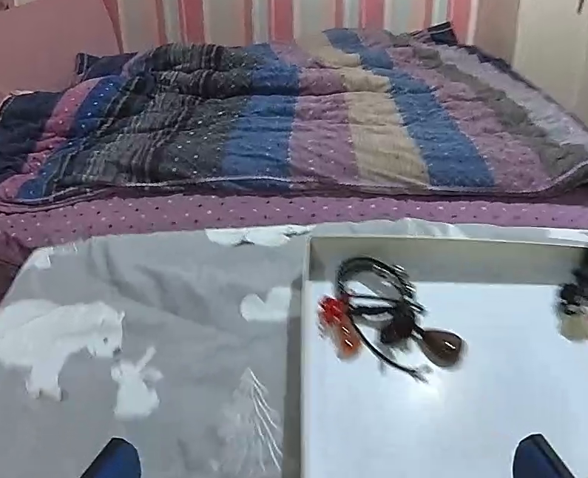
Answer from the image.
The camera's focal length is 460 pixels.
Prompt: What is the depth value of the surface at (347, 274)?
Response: Maybe 394 mm.

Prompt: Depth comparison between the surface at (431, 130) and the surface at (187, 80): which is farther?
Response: The surface at (187, 80), I'd say.

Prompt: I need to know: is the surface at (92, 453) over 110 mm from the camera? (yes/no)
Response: yes

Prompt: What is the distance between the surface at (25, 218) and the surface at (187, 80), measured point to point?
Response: About 797 mm, straight-line.

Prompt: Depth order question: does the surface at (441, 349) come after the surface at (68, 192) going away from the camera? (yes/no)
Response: no

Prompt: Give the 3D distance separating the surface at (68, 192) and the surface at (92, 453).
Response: ~990 mm

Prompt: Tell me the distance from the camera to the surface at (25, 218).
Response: The surface at (25, 218) sits about 1041 mm away.

